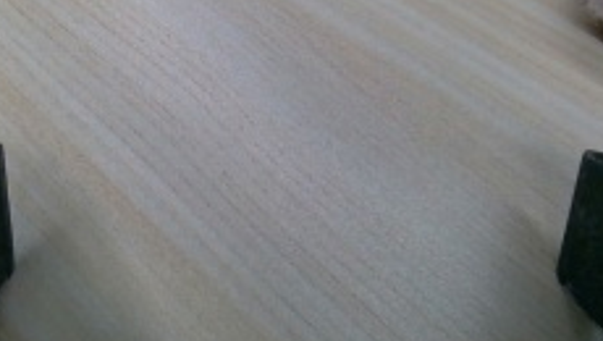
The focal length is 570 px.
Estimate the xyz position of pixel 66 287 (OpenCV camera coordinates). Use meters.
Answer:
(-0.040, 0.020, 0.094)

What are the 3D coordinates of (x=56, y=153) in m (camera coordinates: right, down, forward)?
(-0.046, -0.003, 0.103)

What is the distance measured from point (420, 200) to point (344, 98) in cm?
2.4

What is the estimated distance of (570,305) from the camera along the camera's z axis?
0.344 feet

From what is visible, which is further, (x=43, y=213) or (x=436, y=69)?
(x=436, y=69)

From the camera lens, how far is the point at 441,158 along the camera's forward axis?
0.112 meters

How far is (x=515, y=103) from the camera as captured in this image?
11.9 centimetres

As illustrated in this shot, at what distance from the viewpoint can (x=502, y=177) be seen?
112 mm

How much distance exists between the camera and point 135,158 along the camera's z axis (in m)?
0.104

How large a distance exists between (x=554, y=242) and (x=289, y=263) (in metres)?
0.047

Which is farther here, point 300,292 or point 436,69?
point 436,69

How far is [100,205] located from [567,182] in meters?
0.086

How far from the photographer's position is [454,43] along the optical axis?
0.402 ft

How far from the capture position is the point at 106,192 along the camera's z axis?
0.101 metres

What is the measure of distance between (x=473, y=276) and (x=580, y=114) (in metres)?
0.042

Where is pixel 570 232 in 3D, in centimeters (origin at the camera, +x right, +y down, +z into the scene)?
(3.9, 0.9, 9.1)

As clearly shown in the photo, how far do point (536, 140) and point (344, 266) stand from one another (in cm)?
4.6

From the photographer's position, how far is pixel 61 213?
0.099 meters

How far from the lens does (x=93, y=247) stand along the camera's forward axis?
0.097 m

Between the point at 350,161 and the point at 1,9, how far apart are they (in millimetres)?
80
